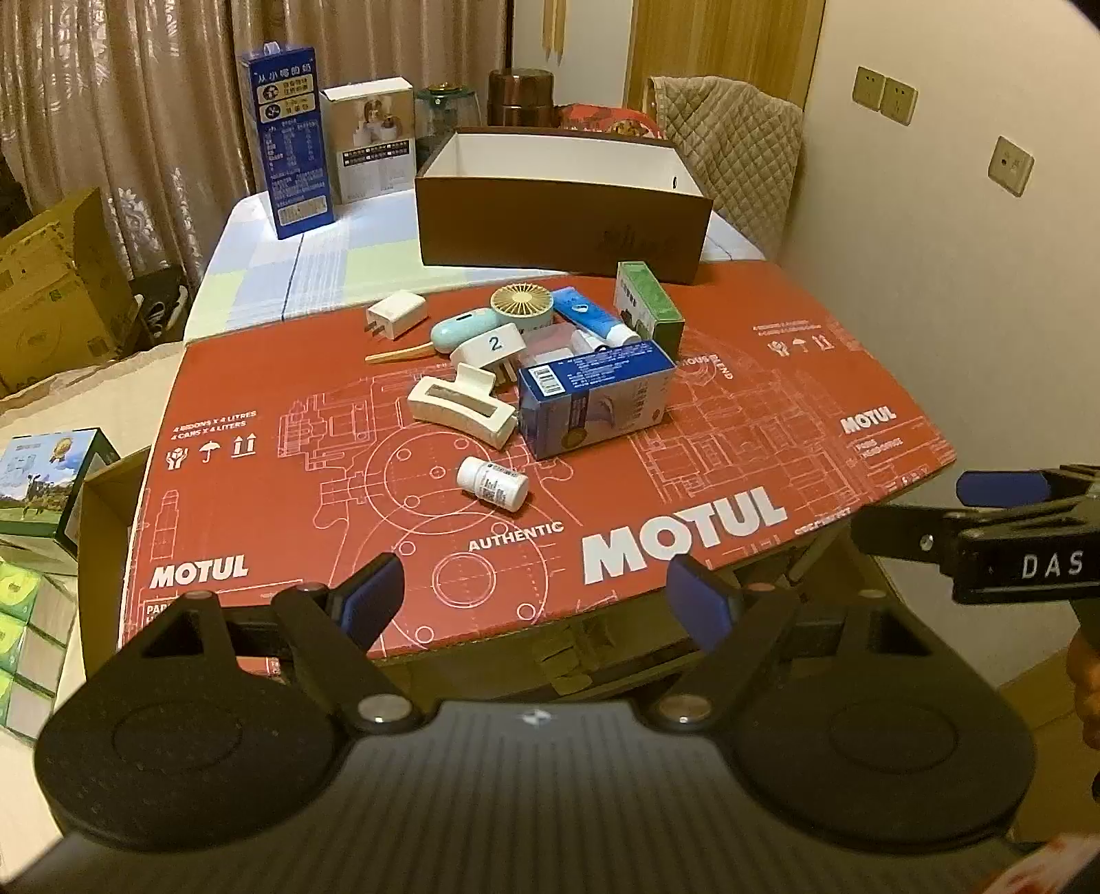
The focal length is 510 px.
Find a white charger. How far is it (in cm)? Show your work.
Pixel: (395, 315)
Edge pixels: (370, 330), (423, 298)
Span in the image = √((423 − 370)² + (330 − 298)²) = 62 px
Actual span ≈ 6.4 cm
Distance from the camera = focal length × actual span / span in the image = 510 × 6.4 / 62 = 52.6 cm
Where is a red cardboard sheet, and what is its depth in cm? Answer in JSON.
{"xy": [292, 467], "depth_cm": 38.7}
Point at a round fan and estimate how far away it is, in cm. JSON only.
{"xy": [524, 305], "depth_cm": 49.6}
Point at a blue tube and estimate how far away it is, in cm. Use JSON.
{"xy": [586, 315], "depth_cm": 52.7}
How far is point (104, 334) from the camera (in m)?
0.90
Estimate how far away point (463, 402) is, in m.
0.42
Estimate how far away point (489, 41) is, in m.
1.31
